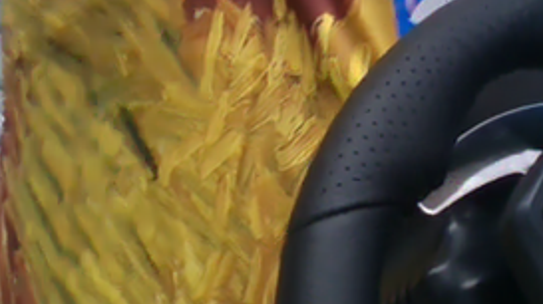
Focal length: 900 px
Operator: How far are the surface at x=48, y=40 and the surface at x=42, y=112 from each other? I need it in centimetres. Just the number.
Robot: 5.0
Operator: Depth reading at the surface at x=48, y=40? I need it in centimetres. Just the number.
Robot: 64.0
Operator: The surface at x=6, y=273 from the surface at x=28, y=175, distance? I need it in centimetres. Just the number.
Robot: 6.8
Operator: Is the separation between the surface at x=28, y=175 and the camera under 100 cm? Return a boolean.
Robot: True
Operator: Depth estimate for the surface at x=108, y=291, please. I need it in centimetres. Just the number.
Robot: 59.9
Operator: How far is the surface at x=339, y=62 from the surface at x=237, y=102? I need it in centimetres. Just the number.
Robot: 7.5
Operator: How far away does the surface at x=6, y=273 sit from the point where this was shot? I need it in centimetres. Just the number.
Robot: 64.3
